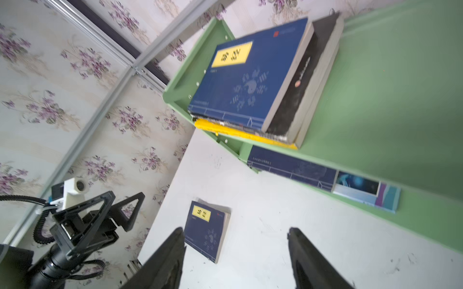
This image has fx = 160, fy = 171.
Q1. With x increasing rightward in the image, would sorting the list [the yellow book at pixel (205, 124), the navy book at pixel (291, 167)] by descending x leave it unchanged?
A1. no

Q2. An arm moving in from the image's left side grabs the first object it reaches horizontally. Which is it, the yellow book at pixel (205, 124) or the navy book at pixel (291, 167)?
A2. the yellow book

